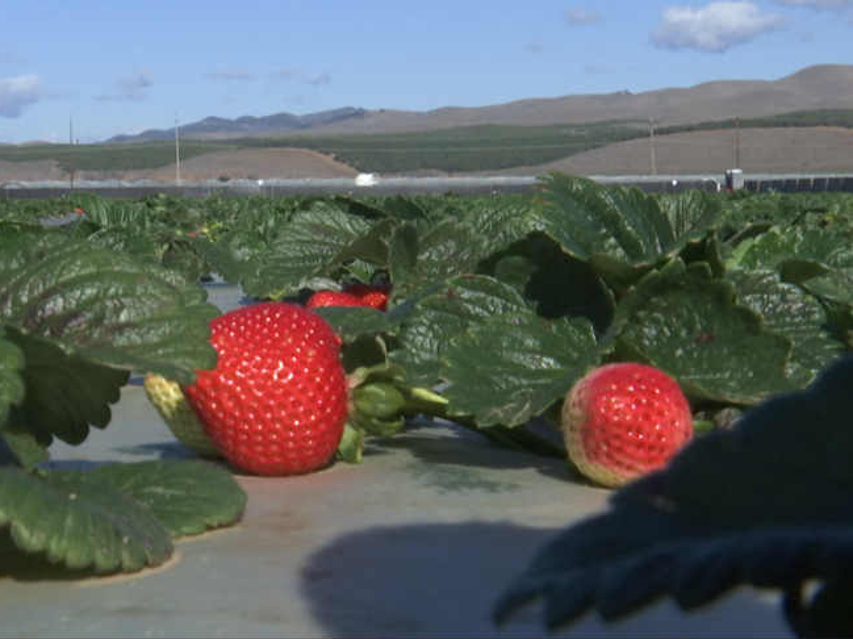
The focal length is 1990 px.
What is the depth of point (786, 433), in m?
0.279
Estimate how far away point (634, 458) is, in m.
0.423
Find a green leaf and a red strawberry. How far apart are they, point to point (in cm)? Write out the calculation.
Green leaf: pixel (76, 299), depth ≈ 40.2 cm
Red strawberry: pixel (272, 389), depth ≈ 44.1 cm
Difference in the image plane ≈ 4.4 cm
Depth difference = 44.1 − 40.2 = 3.9 cm
Distance = √(difference in the image plane² + depth difference²) = √(4.4² + 3.9²) = 5.9 cm
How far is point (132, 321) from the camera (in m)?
0.400
